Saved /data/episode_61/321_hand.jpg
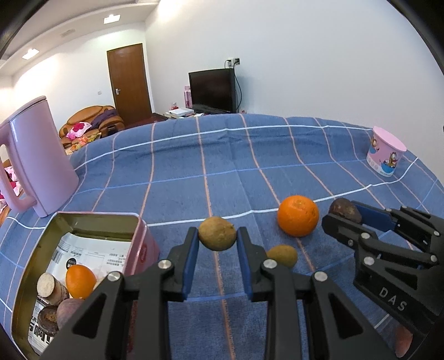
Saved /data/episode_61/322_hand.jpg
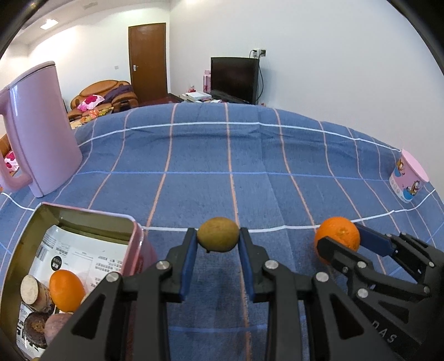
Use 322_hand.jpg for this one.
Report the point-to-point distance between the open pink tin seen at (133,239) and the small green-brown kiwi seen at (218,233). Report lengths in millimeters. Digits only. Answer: 57
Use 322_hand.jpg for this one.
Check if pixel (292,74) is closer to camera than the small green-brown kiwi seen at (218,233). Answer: no
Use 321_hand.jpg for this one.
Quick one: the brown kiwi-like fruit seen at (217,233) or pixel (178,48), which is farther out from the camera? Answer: pixel (178,48)
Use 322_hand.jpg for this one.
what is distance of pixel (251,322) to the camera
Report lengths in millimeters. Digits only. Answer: 97
